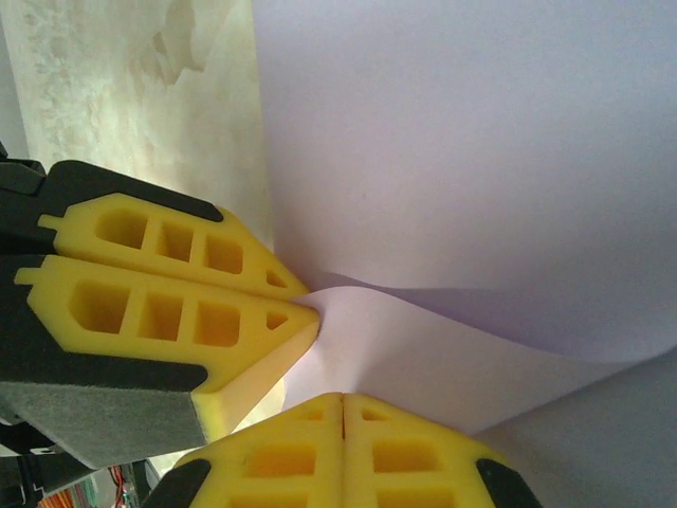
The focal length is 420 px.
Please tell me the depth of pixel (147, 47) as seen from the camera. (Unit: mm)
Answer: 172 mm.
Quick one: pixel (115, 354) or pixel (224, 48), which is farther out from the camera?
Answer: Pixel (224, 48).
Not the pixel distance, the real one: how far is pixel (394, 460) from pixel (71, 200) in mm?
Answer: 86 mm.
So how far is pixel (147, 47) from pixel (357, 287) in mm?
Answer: 146 mm.
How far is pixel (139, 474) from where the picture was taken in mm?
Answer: 350 mm.
